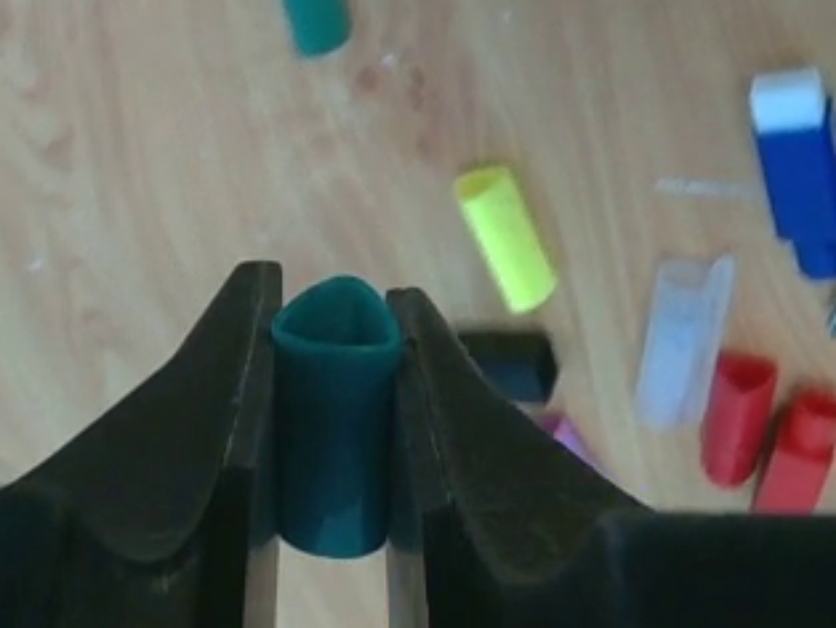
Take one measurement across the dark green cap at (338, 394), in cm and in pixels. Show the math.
Real size: about 3.0 cm
Endpoints: (338, 278), (338, 557)
Apparent size = 557 - 278 = 279 px
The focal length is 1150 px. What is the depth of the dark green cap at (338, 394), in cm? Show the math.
Depth = focal length * real size / apparent size = 1150 * 3.0 / 279 = 12.4 cm
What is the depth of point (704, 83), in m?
0.212
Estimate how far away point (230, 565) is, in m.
0.071
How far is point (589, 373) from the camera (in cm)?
26.1
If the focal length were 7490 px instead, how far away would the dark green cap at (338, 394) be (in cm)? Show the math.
Depth = focal length * real size / apparent size = 7490 * 3.0 / 279 = 80.5 cm
